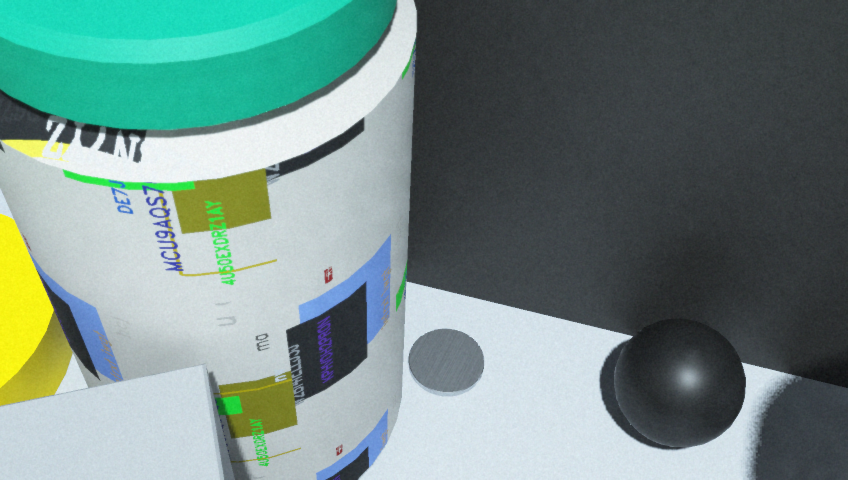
Can you measure the ball at [679, 383] to the coin at [446, 362]?
a: 244 millimetres b: 121 millimetres c: 60 millimetres
c: 60 millimetres

How far into the scene is the coin at [446, 362], counting from the camera?
a: 862 millimetres b: 132 millimetres c: 462 millimetres d: 247 millimetres
d: 247 millimetres

What's the camera's distance to the point at [289, 250]?
a: 147 millimetres b: 647 millimetres c: 1357 millimetres d: 308 millimetres
a: 147 millimetres

In terms of distance to the camera, which is greater: the ball at [679, 383] or the point at [108, 21]?
a: the point at [108, 21] b: the ball at [679, 383]
b: the ball at [679, 383]

Tell me the distance between the camera and the point at [420, 462].
a: 108 millimetres b: 498 millimetres c: 232 millimetres d: 50 millimetres
c: 232 millimetres

